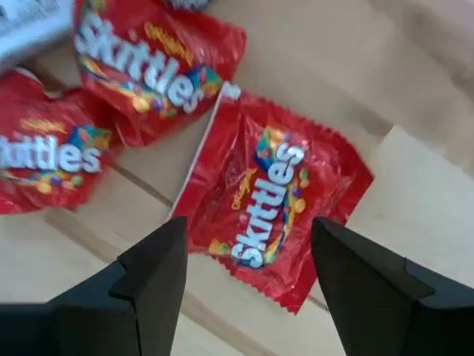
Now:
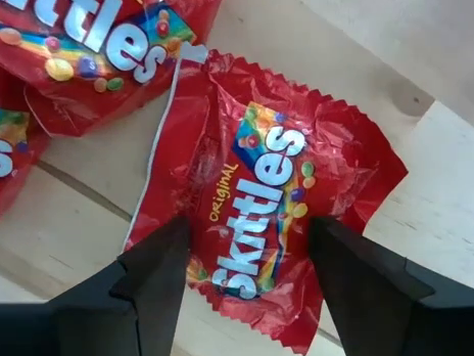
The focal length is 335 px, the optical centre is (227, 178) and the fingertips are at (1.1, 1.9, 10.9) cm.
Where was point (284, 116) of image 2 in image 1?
[290, 136]
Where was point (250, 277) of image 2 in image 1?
[259, 252]
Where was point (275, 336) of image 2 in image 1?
[275, 298]
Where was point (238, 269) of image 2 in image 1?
[251, 245]
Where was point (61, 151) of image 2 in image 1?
[128, 157]
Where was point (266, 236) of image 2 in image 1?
[273, 222]
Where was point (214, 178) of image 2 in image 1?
[238, 178]
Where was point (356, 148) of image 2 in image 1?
[339, 161]
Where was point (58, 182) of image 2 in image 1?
[124, 178]
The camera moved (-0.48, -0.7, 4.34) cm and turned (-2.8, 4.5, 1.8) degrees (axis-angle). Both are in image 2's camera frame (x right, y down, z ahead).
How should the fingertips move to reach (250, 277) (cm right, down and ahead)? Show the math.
Same point in image 1: (259, 252)
Lens distortion: small
With the camera's turn undone = (259, 252) rotated by (2.8, -4.5, -1.8) degrees = (234, 234)
Disparity in y = 234 - 277 = -43 px
Pixels from centre = 234 - 178 = 56 px
Depth = (focal length * move down - pixels from centre * move ahead) / disparity = (335 * (-0.7) - 56 * 4.34) / (-43) = (-234.5 - 243.04) / (-43) = -477.54 / (-43) = 11.1 cm
Right of the camera = (x - centre x) * depth / focal length = (250 - 227) * 11.1 / 335 = 0.8 cm
Down from the camera = (y - centre y) * depth / focal length = (277 - 178) * 11.1 / 335 = 3.3 cm
From the fingertips = (right, down, depth) - fingertips = (0.8, 3.3, 11.1) - (1.1, 1.9, 10.9) = (-0.3, 1.4, 0.2) cm
Is that point where the fingertips would close? maybe
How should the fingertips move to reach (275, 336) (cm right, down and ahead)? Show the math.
Same point in image 1: (275, 298)
Lens distortion: small
With the camera's turn undone = (275, 298) rotated by (2.8, -4.5, -1.8) degrees = (251, 278)
Disparity in y = 278 - 336 = -58 px
Pixels from centre = 278 - 178 = 100 px
Depth = (focal length * move down - pixels from centre * move ahead) / disparity = (335 * (-0.7) - 100 * 4.34) / (-58) = (-234.5 - 434) / (-58) = -668.5 / (-58) = 11.5 cm
Right of the camera = (x - centre x) * depth / focal length = (275 - 227) * 11.5 / 335 = 1.6 cm
Down from the camera = (y - centre y) * depth / focal length = (336 - 178) * 11.5 / 335 = 5.4 cm
From the fingertips = (right, down, depth) - fingertips = (1.6, 5.4, 11.5) - (1.1, 1.9, 10.9) = (0.5, 3.5, 0.6) cm
Is that point where the fingertips would close? no
